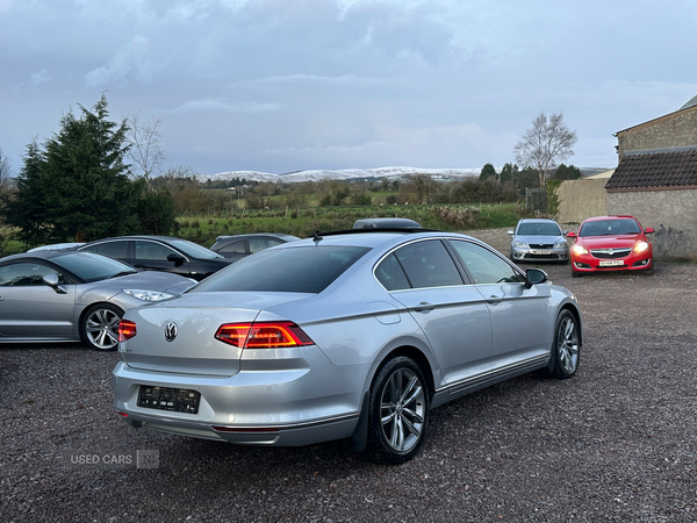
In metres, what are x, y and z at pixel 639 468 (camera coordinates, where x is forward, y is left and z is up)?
(4.05, -1.82, -1.30)

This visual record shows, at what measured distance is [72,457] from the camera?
179 inches

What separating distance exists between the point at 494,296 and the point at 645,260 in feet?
40.5

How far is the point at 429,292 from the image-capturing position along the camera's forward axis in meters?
4.69

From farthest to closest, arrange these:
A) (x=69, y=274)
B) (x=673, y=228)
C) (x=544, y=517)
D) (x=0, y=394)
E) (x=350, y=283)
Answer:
(x=673, y=228)
(x=69, y=274)
(x=0, y=394)
(x=350, y=283)
(x=544, y=517)

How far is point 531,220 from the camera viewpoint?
22234 mm

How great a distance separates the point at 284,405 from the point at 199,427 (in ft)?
1.73

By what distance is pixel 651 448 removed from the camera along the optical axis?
4.41 m

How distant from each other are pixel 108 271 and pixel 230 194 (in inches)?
1781

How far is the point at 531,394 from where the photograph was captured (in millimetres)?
5855

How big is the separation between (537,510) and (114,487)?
2510 millimetres

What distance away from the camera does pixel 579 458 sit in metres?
4.25

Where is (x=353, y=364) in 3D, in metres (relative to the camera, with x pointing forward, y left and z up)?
(3.88, -0.03, -0.62)

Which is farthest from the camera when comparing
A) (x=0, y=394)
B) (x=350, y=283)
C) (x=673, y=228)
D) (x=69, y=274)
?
(x=673, y=228)

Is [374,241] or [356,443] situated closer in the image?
[356,443]

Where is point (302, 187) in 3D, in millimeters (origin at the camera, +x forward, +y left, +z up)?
(59344, 4203, 6756)

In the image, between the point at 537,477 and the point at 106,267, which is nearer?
the point at 537,477

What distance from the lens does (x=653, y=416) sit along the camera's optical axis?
510cm

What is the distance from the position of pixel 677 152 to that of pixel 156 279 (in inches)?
703

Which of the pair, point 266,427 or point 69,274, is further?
point 69,274

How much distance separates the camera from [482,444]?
15.0ft

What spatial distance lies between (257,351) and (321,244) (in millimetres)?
1498

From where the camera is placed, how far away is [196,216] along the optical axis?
144 feet
